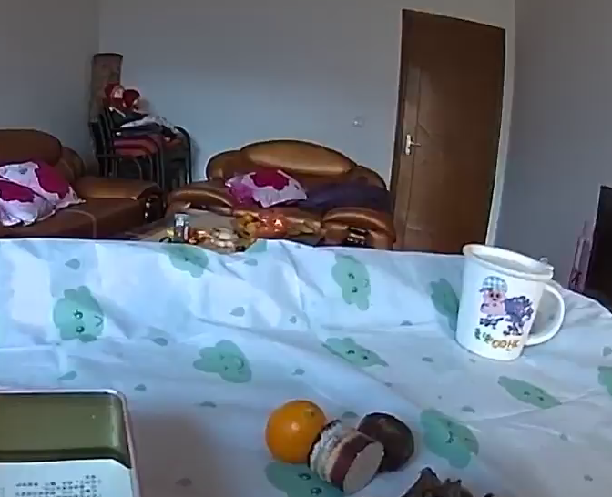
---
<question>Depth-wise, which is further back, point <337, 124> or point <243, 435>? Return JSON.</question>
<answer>{"answer": "point <337, 124>"}</answer>
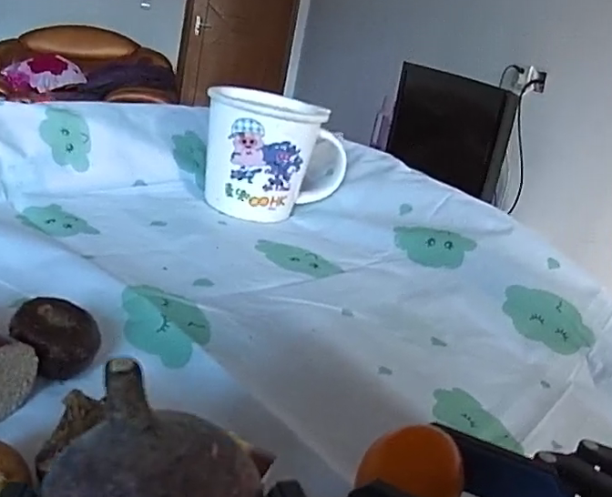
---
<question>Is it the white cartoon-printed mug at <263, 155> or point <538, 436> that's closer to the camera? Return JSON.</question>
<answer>{"answer": "point <538, 436>"}</answer>
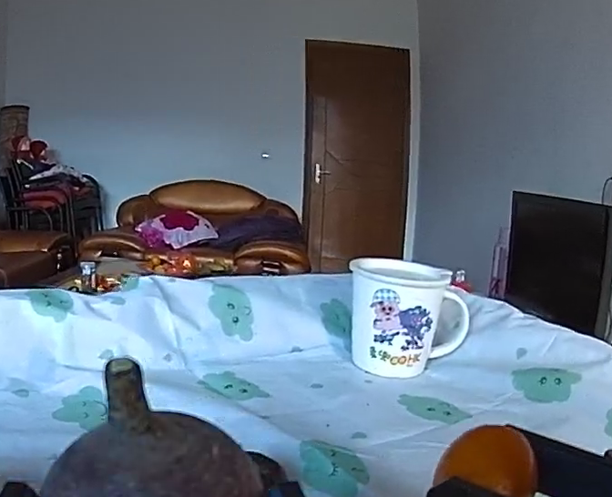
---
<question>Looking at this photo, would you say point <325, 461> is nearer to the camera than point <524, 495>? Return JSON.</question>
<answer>{"answer": false}</answer>
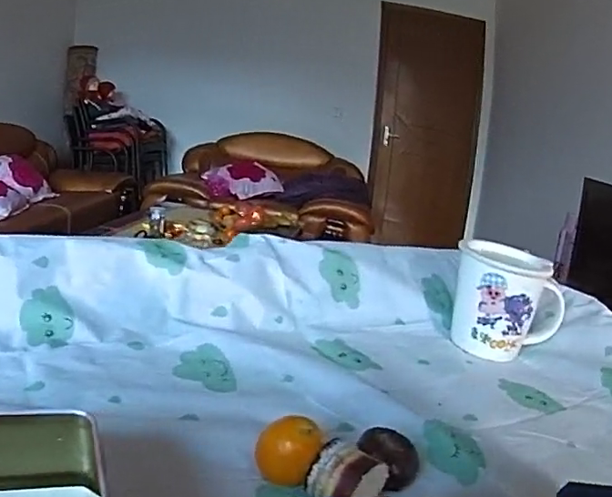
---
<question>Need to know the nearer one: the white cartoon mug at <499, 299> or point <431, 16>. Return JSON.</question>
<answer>{"answer": "white cartoon mug at <499, 299>"}</answer>
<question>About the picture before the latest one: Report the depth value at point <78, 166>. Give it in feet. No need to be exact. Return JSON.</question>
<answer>{"answer_ft": 15}</answer>
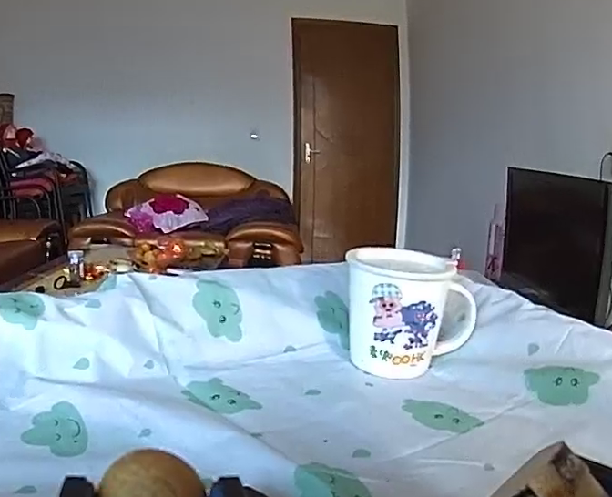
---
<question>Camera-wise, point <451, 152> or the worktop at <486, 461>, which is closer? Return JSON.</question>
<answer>{"answer": "worktop at <486, 461>"}</answer>
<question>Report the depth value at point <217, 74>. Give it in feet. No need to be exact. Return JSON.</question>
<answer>{"answer_ft": 14}</answer>
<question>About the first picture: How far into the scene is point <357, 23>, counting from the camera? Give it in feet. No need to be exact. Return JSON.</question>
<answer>{"answer_ft": 14}</answer>
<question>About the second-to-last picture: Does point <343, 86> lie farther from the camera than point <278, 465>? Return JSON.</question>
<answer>{"answer": true}</answer>
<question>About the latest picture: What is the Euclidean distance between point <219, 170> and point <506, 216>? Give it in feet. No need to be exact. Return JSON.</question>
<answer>{"answer_ft": 8}</answer>
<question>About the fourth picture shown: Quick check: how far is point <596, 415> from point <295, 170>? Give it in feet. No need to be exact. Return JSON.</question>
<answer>{"answer_ft": 12}</answer>
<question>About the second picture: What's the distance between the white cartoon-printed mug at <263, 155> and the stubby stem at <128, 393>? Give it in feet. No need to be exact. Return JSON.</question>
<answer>{"answer_ft": 1}</answer>
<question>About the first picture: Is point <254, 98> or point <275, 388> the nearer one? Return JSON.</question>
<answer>{"answer": "point <275, 388>"}</answer>
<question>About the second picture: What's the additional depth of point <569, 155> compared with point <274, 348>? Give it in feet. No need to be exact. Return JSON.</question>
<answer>{"answer_ft": 4}</answer>
